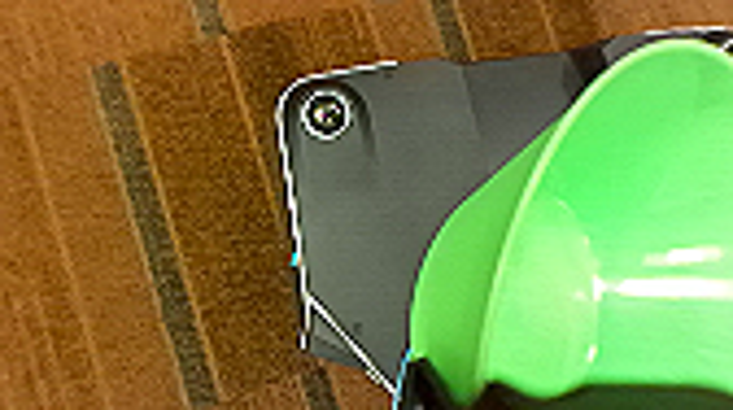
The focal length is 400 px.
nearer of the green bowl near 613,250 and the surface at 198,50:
The green bowl near 613,250.
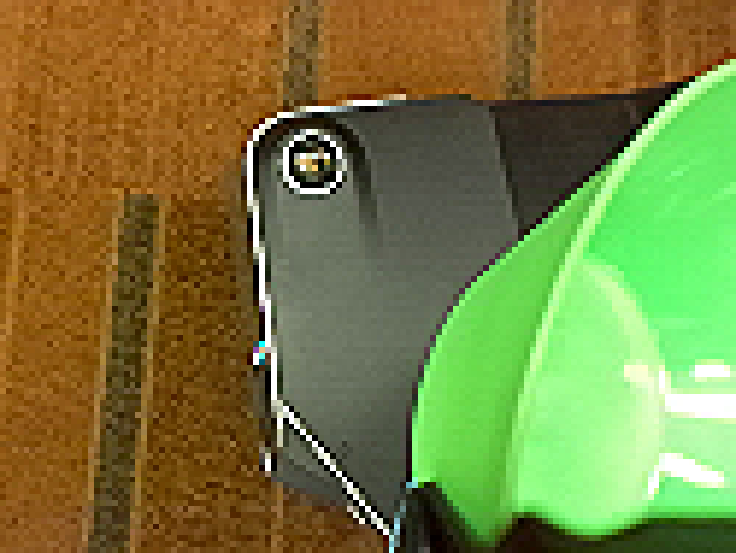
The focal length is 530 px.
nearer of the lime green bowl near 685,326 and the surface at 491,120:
The lime green bowl near 685,326.
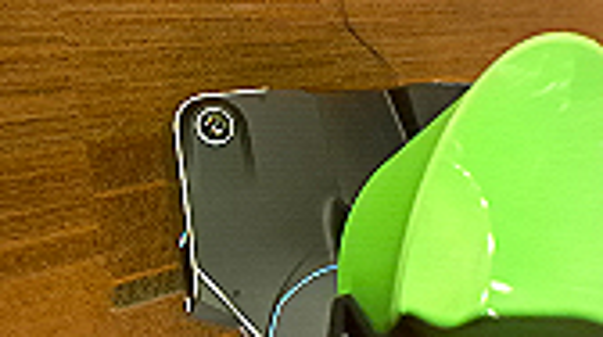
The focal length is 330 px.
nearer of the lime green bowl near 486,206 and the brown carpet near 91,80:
The lime green bowl.
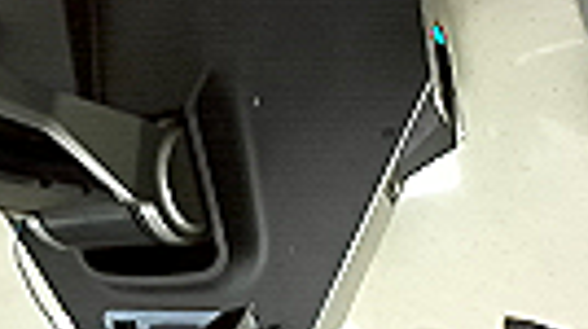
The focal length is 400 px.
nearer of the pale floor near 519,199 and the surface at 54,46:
The surface at 54,46.
